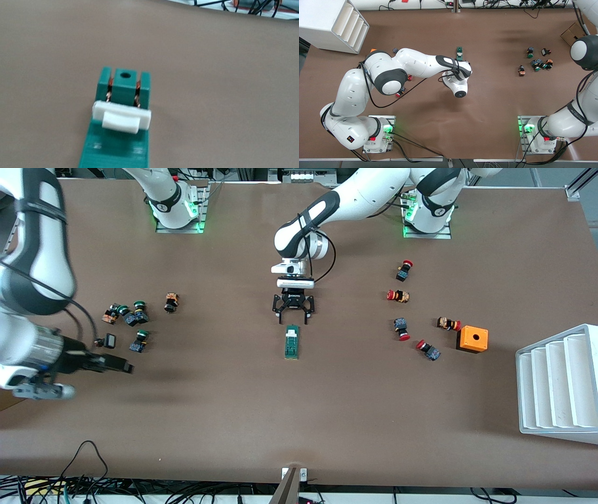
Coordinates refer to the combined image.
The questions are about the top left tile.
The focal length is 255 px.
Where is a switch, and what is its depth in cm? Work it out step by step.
Pixel: (115, 146)
Edges: (86, 136), (149, 143)
Apparent size = √((149 - 86)² + (143 - 136)²) = 63 px
True size ≈ 4.2 cm
Distance = focal length × true size / apparent size = 255 × 4.2 / 63 = 17.0 cm
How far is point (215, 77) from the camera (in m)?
0.31
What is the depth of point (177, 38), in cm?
39.8
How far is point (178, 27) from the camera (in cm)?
44.0
